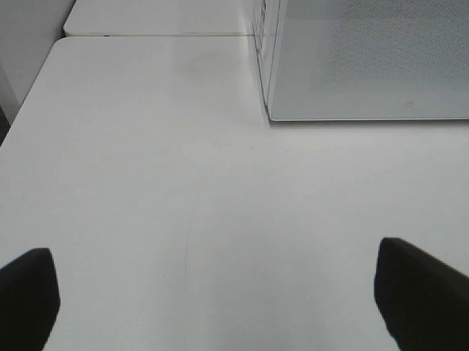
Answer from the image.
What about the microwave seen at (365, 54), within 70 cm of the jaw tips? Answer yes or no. yes
